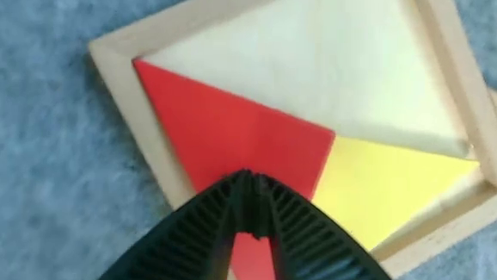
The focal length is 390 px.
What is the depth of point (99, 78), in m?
0.126
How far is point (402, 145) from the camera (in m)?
0.147
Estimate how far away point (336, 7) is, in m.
0.139
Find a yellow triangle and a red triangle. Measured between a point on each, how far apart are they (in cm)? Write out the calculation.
Yellow triangle: at (374, 186), depth ≈ 13.8 cm
Red triangle: at (221, 133), depth ≈ 12.5 cm
Difference in the image plane ≈ 5.6 cm
Depth difference = 13.8 - 12.5 = 1.3 cm
Distance = sqrt(difference in the image plane^2 + depth difference^2) = sqrt(5.6^2 + 1.3^2) = 5.7 cm
